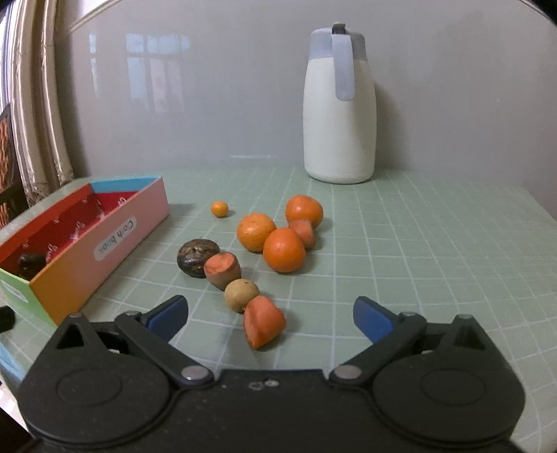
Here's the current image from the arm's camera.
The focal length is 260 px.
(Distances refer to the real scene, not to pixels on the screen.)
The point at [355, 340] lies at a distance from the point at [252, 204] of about 25.6 centimetres.
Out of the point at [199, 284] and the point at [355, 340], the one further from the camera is the point at [199, 284].
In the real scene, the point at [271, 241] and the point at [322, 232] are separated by 9.1 centimetres, point to point.
